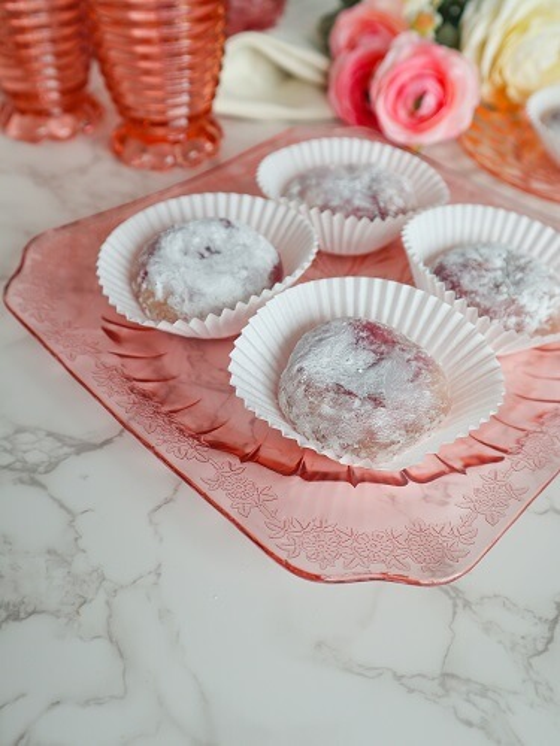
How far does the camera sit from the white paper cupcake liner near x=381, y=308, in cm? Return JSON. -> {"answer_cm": 35.2}
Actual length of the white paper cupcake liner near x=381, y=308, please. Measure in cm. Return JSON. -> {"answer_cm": 7.7}
